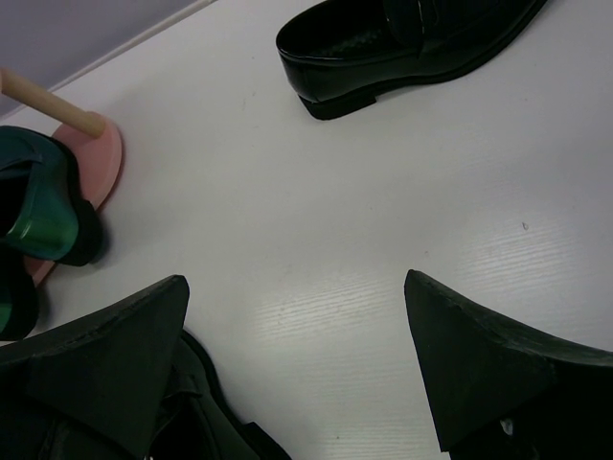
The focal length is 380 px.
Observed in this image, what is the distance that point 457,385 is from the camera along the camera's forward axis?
99mm

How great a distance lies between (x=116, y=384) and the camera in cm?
9.4

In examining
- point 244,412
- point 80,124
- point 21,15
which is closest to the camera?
point 244,412

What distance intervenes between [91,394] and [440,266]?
0.33m

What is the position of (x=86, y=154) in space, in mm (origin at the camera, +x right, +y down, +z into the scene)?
(-339, -119, 574)

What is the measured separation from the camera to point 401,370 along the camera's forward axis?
358mm

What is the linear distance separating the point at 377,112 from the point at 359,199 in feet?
0.34

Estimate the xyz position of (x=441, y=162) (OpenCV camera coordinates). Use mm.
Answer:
(136, -72, 387)

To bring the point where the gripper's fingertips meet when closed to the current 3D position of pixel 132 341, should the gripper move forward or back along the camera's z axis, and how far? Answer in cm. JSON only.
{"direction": "back", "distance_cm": 4.6}

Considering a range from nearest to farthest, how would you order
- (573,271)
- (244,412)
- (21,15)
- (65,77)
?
(573,271)
(244,412)
(21,15)
(65,77)

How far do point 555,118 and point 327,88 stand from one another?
221 millimetres

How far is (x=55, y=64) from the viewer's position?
0.69 meters

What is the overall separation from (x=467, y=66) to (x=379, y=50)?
10.1cm

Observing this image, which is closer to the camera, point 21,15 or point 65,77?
point 21,15

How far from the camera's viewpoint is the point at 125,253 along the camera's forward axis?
0.54m

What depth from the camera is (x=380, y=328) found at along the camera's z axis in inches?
14.73

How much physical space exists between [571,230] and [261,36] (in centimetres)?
44.7

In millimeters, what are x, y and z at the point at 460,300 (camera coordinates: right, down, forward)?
(42, 19, 104)

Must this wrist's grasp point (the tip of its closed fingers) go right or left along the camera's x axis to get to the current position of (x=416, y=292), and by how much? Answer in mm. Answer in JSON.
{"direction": "right", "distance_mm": 43}

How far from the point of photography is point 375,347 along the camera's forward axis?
14.64 inches

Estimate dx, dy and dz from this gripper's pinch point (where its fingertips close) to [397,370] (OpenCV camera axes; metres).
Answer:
(0.091, 0.112, 0.210)

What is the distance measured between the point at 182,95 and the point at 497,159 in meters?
0.44

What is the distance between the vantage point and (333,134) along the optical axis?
17.49 inches

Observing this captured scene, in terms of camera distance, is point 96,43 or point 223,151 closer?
point 223,151

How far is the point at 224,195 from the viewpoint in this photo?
1.602 feet

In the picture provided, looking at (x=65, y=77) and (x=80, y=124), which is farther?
(x=65, y=77)

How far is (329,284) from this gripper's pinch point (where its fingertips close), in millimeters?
260
